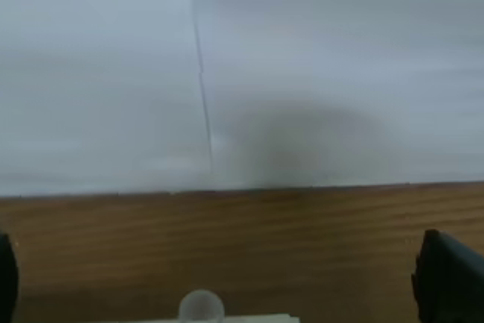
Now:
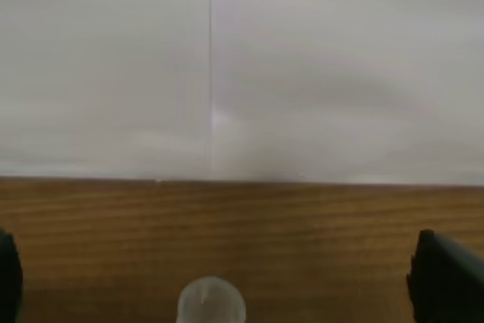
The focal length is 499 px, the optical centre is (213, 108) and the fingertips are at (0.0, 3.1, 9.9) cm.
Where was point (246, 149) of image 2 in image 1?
[246, 164]
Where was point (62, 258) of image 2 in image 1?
[96, 263]
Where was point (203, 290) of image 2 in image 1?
[196, 298]
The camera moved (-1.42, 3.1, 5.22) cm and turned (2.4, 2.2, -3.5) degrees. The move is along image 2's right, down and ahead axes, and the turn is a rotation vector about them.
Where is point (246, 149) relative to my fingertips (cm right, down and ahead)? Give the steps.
In image 1: (246, 164)
Lens distortion: small
With the camera's turn undone = (246, 164) rotated by (-2.4, -2.2, 3.5) degrees = (223, 186)
Disparity in y = 186 - 149 = 37 px
Pixels from centre = 186 - 108 = 78 px
Depth = (focal length × move down - pixels from centre × move ahead) / disparity = (499 × 3.1 - 78 × 5.22) / 37 = (1546.9 - 407.16) / 37 = 1139.74 / 37 = 30.8 cm
Right of the camera = (x - centre x) × depth / focal length = (246 - 213) × 30.8 / 499 = 2.0 cm
Down from the camera = (y - centre y) × depth / focal length = (149 - 108) × 30.8 / 499 = 2.5 cm
From the fingertips = (right, down, depth) - fingertips = (2.0, 2.5, 30.8) - (0.0, 3.1, 9.9) = (2.0, -0.6, 20.9) cm
Between the fingers? no
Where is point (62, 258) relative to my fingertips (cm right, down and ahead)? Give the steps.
In image 1: (96, 263)
Lens distortion: small
With the camera's turn undone = (96, 263) rotated by (-2.4, -2.2, 3.5) degrees = (64, 280)
Disparity in y = 280 - 258 = 22 px
Pixels from centre = 280 - 108 = 172 px
Depth = (focal length × move down - pixels from centre × move ahead) / disparity = (499 × 3.1 - 172 × 5.22) / 22 = (1546.9 - 897.84) / 22 = 649.06 / 22 = 29.5 cm
Right of the camera = (x - centre x) × depth / focal length = (62 - 213) × 29.5 / 499 = -8.9 cm
Down from the camera = (y - centre y) × depth / focal length = (258 - 108) × 29.5 / 499 = 8.9 cm
From the fingertips = (right, down, depth) - fingertips = (-8.9, 8.9, 29.5) - (0.0, 3.1, 9.9) = (-8.9, 5.8, 19.6) cm
Between the fingers? no
